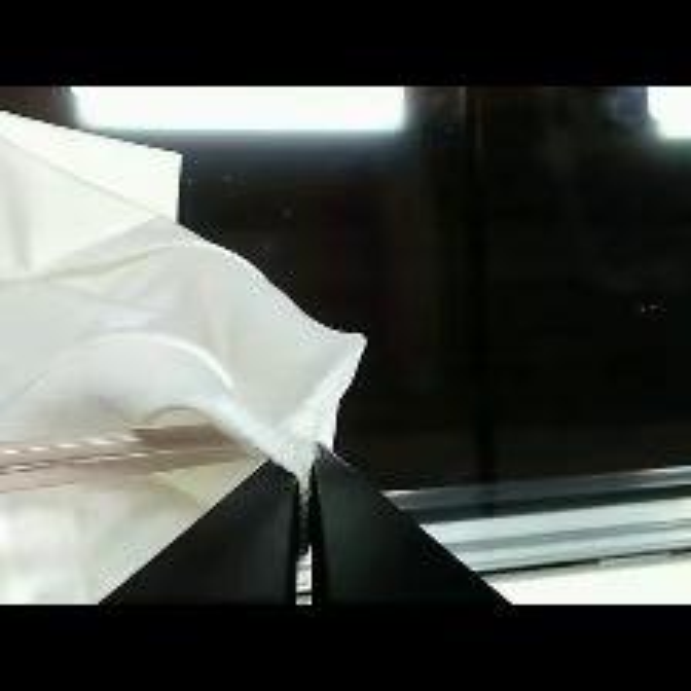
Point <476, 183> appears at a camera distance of 51 cm.
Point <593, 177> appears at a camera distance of 53 cm.
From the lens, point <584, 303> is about 53 cm away.
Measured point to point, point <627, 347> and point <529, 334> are 8 cm apart.
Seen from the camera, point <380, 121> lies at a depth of 50 cm.
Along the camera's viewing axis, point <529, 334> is 52 cm out.
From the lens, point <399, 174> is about 50 cm away.
